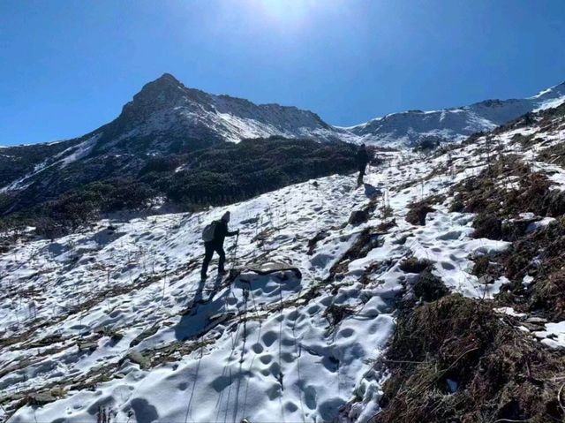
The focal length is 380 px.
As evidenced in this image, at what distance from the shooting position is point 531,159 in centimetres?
1072

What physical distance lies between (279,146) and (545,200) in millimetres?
32181

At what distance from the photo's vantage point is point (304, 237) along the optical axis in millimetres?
11641

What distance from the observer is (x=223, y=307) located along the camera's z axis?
778 centimetres

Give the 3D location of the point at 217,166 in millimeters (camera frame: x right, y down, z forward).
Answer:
(-5404, -3750, 31984)

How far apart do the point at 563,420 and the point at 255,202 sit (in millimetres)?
15869

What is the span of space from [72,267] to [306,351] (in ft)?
39.0

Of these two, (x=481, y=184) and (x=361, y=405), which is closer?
(x=361, y=405)

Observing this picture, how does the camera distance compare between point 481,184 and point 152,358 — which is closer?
point 152,358

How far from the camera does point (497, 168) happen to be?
36.8 feet

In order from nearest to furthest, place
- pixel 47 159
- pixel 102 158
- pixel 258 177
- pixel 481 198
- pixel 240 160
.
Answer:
pixel 481 198 → pixel 258 177 → pixel 240 160 → pixel 102 158 → pixel 47 159

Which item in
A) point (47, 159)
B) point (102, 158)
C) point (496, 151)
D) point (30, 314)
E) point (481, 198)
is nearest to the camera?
point (481, 198)

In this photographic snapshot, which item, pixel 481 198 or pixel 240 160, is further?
pixel 240 160

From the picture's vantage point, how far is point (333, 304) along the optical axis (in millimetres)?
6637

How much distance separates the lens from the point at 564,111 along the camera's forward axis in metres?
21.3

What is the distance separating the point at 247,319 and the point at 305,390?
2.08 m

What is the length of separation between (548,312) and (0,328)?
1240 centimetres

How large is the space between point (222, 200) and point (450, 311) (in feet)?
62.3

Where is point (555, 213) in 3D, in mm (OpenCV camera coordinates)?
(4764, 31, 6695)

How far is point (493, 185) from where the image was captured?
9.73 meters

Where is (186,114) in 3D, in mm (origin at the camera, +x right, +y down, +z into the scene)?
(-16056, -16278, 64375)

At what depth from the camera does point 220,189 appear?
24922 mm

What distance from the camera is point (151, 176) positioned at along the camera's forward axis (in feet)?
102
